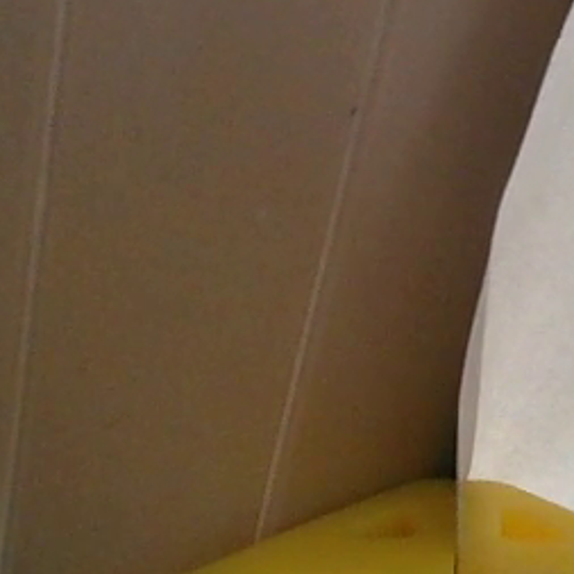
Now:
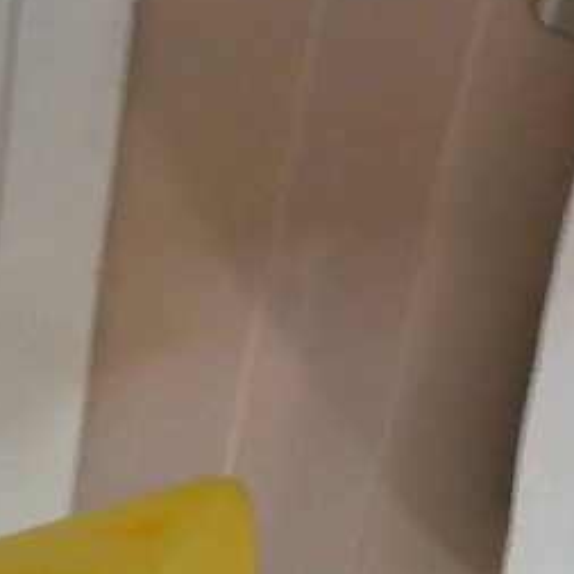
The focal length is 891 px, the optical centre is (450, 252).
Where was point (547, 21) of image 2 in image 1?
out of view
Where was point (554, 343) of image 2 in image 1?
[524, 228]
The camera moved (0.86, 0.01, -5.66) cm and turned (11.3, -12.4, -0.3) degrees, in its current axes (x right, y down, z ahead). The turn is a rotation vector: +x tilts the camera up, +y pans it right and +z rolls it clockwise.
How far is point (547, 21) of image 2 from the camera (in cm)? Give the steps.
In image 1: out of view, so can't triangulate
Estimated depth ≈ 11.7 cm
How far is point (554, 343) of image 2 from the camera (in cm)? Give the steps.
In image 1: (524, 228)
Lens distortion: small
With the camera's turn undone = (524, 228) rotated by (-11.3, 12.4, 0.3) degrees = (728, 410)
Parallax in x = 728 - 554 = 174 px
Pixels from centre = 728 - 450 = 278 px
Depth = (focal length · move right - pixels from centre · move ahead) / parallax = (891 · 0.86 - 278 · (-5.66)) / 174 = (766.26 - (-1573.48)) / 174 = 2339.74 / 174 = 13.4 cm
